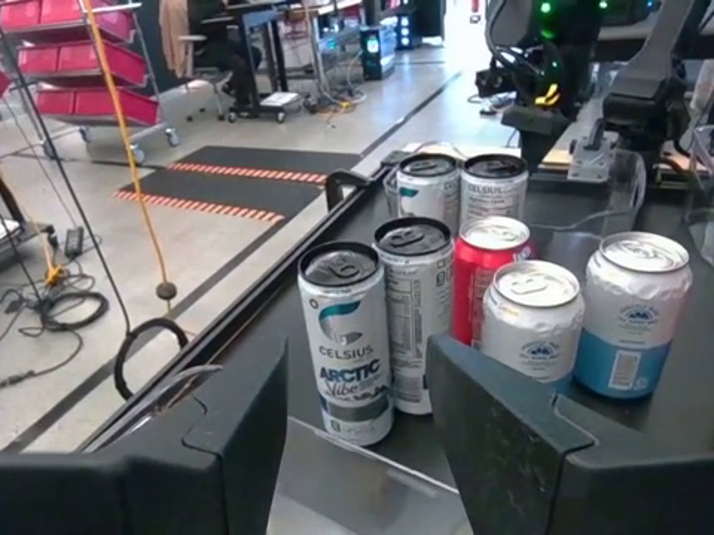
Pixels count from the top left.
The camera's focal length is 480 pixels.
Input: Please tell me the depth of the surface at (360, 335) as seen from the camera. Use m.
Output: 0.31
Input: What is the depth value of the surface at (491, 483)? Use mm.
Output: 77
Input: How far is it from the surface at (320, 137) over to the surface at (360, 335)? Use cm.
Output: 359
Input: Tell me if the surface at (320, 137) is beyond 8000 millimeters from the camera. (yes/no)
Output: No.
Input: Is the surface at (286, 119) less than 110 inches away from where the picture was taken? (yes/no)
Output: No.
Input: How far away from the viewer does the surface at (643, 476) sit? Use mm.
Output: 47
